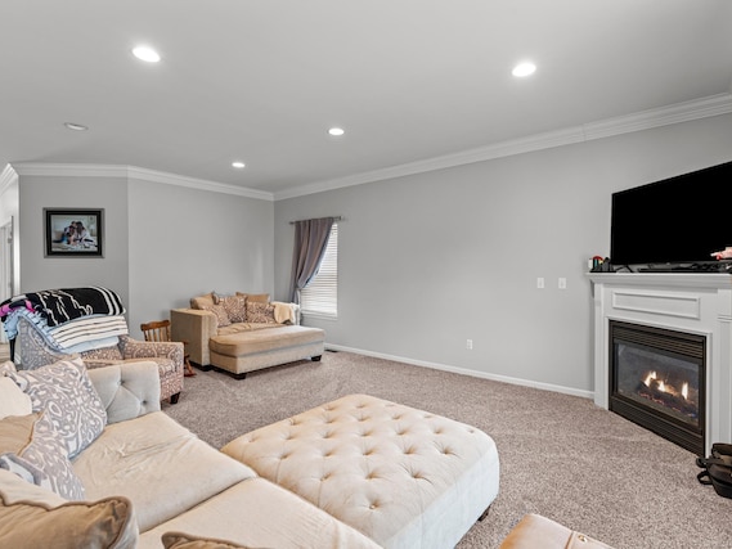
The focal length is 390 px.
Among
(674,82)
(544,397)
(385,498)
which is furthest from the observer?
(544,397)

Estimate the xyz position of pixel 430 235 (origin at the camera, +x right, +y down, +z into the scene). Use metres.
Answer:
(0.78, -0.47, 4.77)

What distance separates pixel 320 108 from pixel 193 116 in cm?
113

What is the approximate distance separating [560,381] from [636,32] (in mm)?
2902

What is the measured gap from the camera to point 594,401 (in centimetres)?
350

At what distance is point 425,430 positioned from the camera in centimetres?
194

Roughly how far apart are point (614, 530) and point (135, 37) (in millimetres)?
3580

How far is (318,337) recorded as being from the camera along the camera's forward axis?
5132mm

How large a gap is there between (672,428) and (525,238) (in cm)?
199

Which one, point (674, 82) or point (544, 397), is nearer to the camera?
point (674, 82)

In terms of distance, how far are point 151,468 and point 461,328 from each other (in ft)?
11.7

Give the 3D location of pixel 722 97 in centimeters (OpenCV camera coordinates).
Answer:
(269, -134, 300)

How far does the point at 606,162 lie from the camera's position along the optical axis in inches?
141

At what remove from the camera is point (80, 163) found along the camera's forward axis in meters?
4.83

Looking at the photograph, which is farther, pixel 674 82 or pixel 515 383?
pixel 515 383

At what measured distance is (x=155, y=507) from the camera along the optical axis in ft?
4.21

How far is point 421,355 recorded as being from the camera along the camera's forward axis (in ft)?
16.0

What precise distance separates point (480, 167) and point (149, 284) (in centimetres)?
443

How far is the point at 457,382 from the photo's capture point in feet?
13.7

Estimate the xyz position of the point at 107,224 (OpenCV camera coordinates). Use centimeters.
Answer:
(-328, -64, 497)

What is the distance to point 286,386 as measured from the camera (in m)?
4.08

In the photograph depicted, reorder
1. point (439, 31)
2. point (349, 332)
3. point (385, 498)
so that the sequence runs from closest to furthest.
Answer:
point (385, 498) → point (439, 31) → point (349, 332)

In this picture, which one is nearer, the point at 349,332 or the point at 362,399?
the point at 362,399
